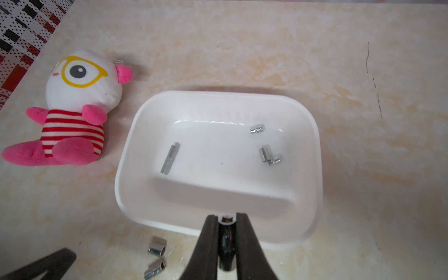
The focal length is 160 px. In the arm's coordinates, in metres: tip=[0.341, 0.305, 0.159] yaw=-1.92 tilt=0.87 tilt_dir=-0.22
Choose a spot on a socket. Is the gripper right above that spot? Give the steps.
Socket: pixel (225, 245)
Where the gripper would land: (226, 227)
Gap right in the picture ≈ 0.002 m
Gap up in the picture ≈ -0.006 m
Picture right, in the arm's axes = (cos(yaw), sin(yaw)) = (cos(-1.92), sin(-1.92)) = (-0.342, -0.940)
Picture up, in the arm's axes = (-sin(yaw), cos(yaw)) = (0.940, -0.342)
Move = gap right × picture right + gap up × picture up = 0.002 × (-0.342, -0.940) + (-0.006) × (0.940, -0.342) = (-0.006, 0.000) m
New position = tip + move = (0.341, 0.305) + (-0.006, 0.000) = (0.335, 0.305) m
Distance to move = √((-0.006)² + 0.000²) = 0.006 m
Lined up (within 0.02 m)? 0.006 < 0.02, so yes
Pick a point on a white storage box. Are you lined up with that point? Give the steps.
White storage box: pixel (218, 96)
Where the gripper would land: (226, 227)
Gap right in the picture ≈ -0.023 m
Gap up in the picture ≈ 0.148 m
Picture right, in the arm's axes = (cos(yaw), sin(yaw)) = (cos(-1.92), sin(-1.92)) = (-0.342, -0.940)
Picture up, in the arm's axes = (-sin(yaw), cos(yaw)) = (0.940, -0.342)
Move = gap right × picture right + gap up × picture up = -0.023 × (-0.342, -0.940) + 0.148 × (0.940, -0.342) = (0.147, -0.029) m
New position = tip + move = (0.341, 0.305) + (0.147, -0.029) = (0.488, 0.276) m
Distance to move = √(0.147² + (-0.029)²) = 0.150 m
Lined up (within 0.02 m)? 0.150 ≥ 0.02, so no
